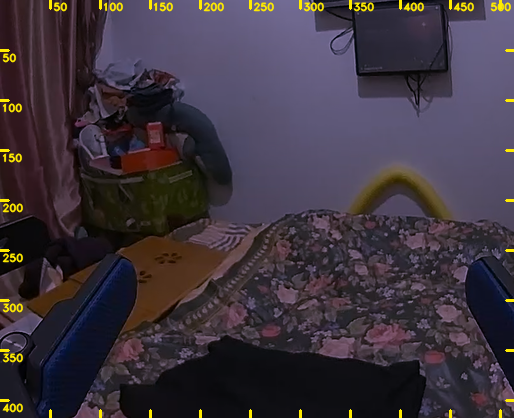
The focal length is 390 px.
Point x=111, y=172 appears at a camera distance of one hundred eighty centimetres.
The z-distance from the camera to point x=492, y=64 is one hundred thirty-two centimetres.
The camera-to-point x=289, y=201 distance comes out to one hundred ninety-six centimetres.
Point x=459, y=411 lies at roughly thirty-eight centimetres from the camera.
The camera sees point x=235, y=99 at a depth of one hundred ninety-three centimetres.
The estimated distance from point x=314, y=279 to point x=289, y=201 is one hundred nine centimetres.
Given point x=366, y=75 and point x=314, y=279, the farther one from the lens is point x=366, y=75.
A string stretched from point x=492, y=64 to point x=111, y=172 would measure one hundred seventy-eight centimetres.
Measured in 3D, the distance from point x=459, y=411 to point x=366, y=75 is one hundred forty-four centimetres.
